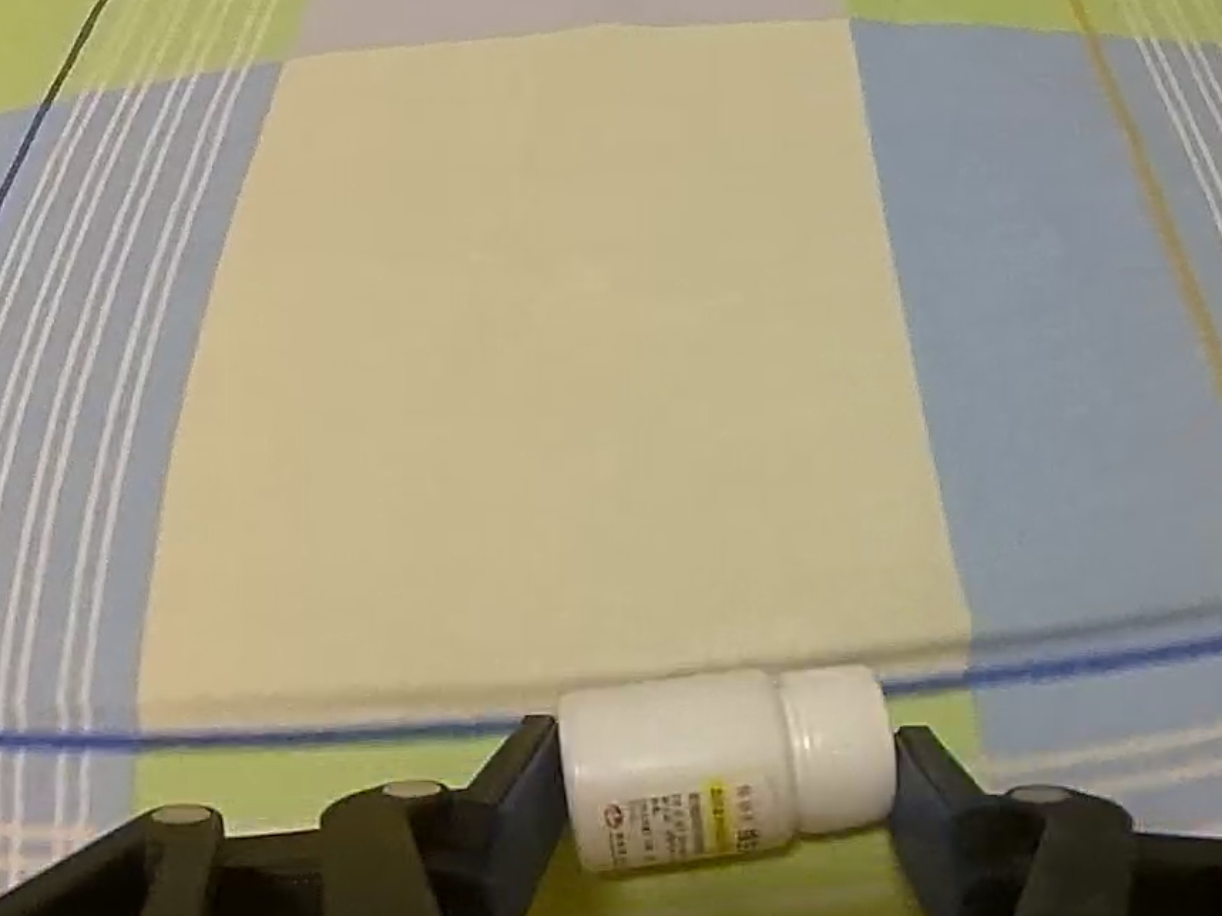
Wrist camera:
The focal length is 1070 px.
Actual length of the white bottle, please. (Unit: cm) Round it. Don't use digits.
Five centimetres
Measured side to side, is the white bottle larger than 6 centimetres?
No
